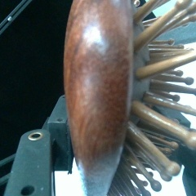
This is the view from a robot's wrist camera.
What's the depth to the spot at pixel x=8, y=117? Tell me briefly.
About 115.0 centimeters from the camera.
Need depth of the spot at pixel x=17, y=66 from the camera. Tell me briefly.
It's about 113.1 centimeters away.
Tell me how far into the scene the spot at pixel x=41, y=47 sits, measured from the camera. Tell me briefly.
Roughly 120.3 centimeters from the viewpoint.
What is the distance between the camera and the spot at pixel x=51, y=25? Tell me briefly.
122.3 centimeters or so.
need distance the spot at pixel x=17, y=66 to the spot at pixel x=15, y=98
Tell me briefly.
I get 20.9 centimeters.
